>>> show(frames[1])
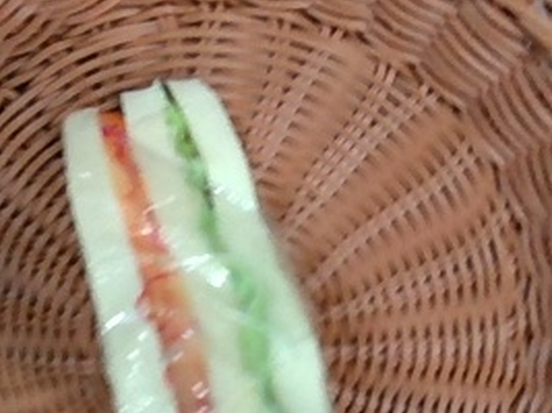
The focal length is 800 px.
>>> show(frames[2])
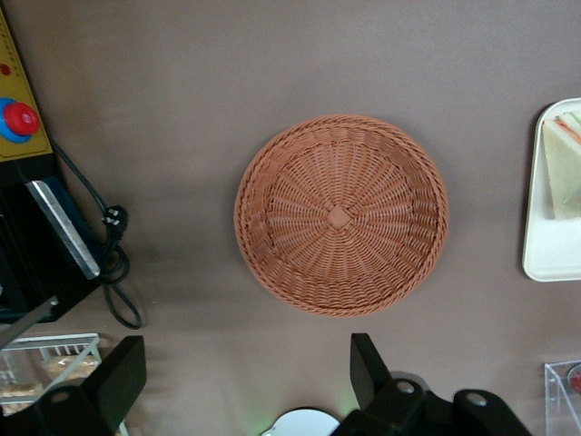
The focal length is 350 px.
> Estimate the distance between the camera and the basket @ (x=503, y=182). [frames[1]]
approx. 262 mm
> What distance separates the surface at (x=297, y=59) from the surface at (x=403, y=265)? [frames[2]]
approx. 328 mm
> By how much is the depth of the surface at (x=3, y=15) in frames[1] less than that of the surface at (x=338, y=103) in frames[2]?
247 mm
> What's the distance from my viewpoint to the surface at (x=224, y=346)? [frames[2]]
approx. 640 mm
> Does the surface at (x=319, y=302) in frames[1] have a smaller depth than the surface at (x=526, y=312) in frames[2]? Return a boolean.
true
